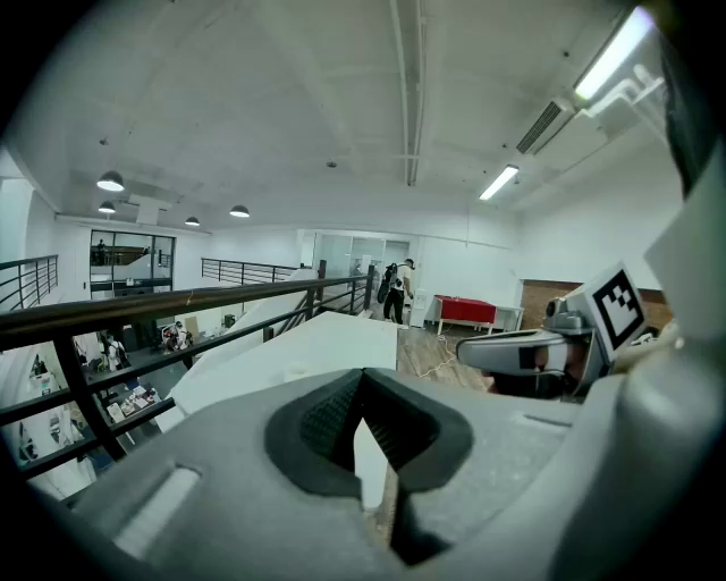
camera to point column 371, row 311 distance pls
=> 420.3 cm
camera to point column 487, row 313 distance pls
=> 325.8 cm
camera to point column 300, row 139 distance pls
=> 259.0 cm
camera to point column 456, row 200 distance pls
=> 382.2 cm
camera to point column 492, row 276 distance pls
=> 385.1 cm
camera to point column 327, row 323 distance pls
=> 116.0 cm
